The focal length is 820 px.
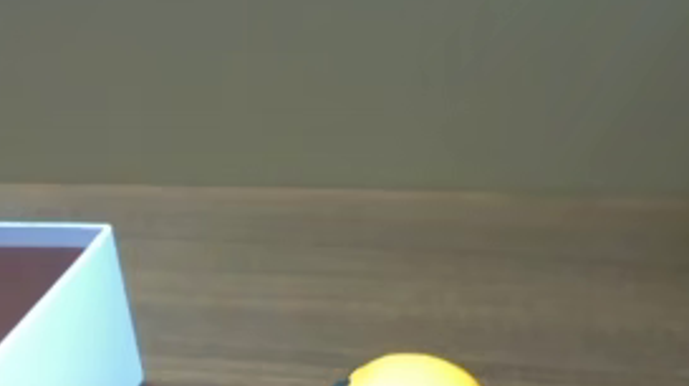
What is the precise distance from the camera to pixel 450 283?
20.02 inches

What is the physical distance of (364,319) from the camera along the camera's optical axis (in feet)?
1.57

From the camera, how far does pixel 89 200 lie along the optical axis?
0.66 metres

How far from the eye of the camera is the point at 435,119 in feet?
2.03

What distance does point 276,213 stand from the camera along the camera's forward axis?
0.62m

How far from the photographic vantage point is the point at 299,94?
630 mm

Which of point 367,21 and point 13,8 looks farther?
point 13,8

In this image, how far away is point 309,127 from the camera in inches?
25.16

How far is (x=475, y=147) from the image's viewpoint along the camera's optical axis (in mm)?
622

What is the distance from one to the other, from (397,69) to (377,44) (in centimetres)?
2.4

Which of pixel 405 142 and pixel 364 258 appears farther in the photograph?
pixel 405 142

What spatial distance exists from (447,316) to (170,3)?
0.32 meters

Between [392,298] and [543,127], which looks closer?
[392,298]

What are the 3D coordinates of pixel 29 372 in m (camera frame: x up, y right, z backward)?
(-0.070, -0.122, -0.320)

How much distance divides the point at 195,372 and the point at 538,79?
32.1 cm

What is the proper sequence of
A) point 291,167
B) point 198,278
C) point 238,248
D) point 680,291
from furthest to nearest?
point 291,167 → point 238,248 → point 198,278 → point 680,291

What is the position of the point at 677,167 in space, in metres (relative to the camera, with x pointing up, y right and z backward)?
(0.019, 0.248, -0.600)

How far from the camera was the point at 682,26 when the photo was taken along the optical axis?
55.7 centimetres

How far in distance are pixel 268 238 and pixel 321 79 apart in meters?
0.13

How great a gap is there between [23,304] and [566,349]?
28.4cm

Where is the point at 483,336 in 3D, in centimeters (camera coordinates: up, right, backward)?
(-8.0, 7.8, -45.4)

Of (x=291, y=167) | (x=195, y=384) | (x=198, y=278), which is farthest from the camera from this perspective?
(x=291, y=167)

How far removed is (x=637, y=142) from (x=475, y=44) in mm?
140
